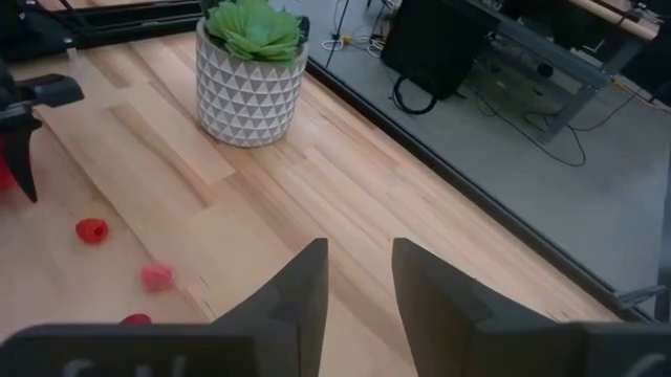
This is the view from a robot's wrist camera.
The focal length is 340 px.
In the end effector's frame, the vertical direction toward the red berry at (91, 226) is down.
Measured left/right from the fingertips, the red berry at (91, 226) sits 23.5 centimetres left.
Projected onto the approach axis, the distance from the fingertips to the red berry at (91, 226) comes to 18.5 centimetres.
